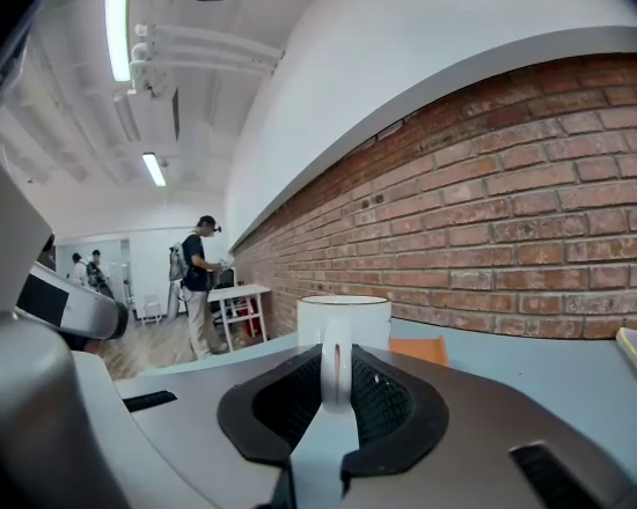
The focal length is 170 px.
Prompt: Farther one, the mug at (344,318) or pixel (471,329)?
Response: pixel (471,329)

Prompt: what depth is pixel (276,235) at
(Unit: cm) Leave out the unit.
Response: 148.2

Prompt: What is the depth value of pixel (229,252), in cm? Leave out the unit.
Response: 387.7

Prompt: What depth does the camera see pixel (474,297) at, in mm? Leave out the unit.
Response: 340

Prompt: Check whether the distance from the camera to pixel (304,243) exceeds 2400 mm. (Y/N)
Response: N

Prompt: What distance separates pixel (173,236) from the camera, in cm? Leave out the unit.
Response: 361.2

